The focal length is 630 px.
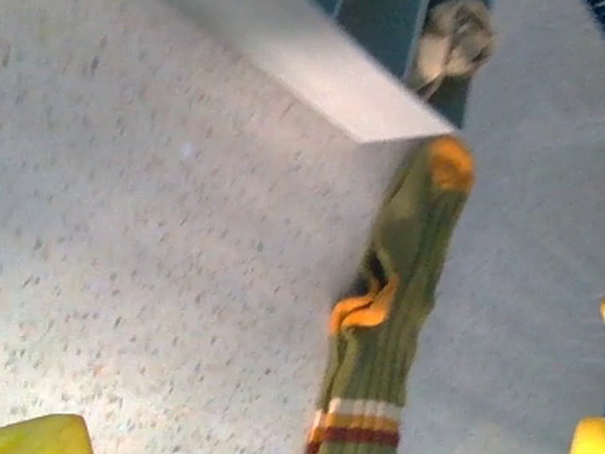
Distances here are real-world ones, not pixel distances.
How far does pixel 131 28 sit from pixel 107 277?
124 millimetres

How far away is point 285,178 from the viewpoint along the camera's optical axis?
1.269ft

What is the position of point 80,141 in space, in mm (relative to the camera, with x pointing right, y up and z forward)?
(-104, 40, 297)

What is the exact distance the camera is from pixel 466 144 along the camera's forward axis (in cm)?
53.2

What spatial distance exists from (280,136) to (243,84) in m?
0.04

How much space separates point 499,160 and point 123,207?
37.4 centimetres

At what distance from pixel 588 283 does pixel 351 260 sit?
0.41 m

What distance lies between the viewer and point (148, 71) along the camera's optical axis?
12.67 inches

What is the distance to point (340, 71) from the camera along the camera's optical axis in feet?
1.14

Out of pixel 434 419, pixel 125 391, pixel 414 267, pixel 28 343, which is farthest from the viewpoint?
pixel 434 419

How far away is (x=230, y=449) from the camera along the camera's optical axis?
355 mm

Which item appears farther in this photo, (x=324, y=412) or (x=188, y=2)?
(x=324, y=412)

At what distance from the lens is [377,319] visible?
1.330ft

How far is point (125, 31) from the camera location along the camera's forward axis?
12.34 inches

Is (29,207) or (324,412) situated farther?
(324,412)

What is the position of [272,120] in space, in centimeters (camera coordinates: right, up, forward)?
(-1.8, 6.4, 38.0)

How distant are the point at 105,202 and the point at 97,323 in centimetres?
5.8

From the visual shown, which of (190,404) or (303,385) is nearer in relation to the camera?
(190,404)

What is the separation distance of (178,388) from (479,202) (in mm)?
322

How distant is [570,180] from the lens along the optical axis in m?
0.68

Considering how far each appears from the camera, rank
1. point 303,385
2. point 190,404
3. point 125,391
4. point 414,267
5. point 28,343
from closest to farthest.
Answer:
point 28,343
point 125,391
point 190,404
point 303,385
point 414,267

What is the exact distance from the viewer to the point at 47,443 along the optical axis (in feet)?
0.27

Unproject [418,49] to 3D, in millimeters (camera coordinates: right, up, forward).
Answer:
(66, 101, 355)
